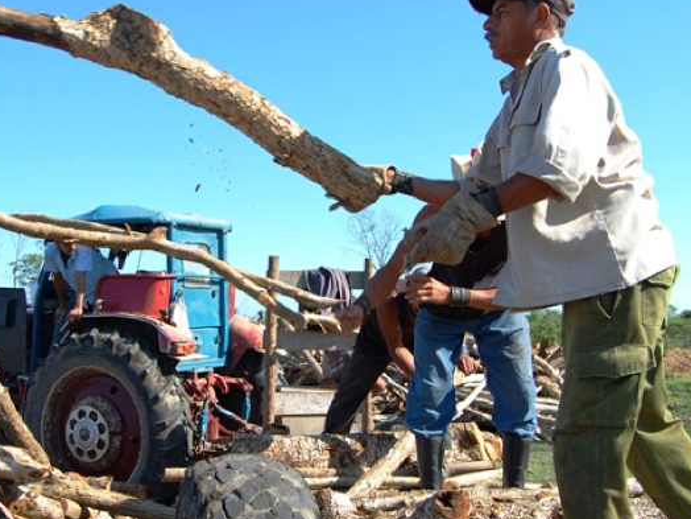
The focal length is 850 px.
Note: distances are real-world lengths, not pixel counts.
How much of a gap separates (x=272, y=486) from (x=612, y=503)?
3.26 ft

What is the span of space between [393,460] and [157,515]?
4.08 ft

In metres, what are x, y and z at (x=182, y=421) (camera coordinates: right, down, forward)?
(-1.10, 1.10, 5.69)

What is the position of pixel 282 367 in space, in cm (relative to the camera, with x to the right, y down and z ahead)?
(-90, 154, 1213)

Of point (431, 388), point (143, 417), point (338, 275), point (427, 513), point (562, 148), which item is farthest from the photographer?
point (338, 275)

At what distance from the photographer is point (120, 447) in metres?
5.78

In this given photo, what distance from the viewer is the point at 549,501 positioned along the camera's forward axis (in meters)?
3.14

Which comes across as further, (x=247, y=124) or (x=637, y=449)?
(x=247, y=124)

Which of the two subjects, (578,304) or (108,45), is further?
(108,45)

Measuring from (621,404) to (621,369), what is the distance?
9 centimetres

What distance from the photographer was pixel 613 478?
7.36 feet

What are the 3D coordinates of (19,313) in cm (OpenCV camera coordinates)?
(-282, 47, 713)

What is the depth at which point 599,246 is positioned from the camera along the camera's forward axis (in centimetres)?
233

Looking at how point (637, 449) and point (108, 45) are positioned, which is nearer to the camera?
point (637, 449)

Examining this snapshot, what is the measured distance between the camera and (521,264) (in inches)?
95.8

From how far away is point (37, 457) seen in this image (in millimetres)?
4035

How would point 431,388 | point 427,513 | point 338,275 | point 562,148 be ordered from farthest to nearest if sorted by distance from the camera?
1. point 338,275
2. point 431,388
3. point 427,513
4. point 562,148

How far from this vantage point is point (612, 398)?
2247 millimetres

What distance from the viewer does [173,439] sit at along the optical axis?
5611mm

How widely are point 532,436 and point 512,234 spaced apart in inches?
76.0

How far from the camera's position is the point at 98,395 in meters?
5.90

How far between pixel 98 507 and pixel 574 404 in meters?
2.18

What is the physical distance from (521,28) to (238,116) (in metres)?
1.24
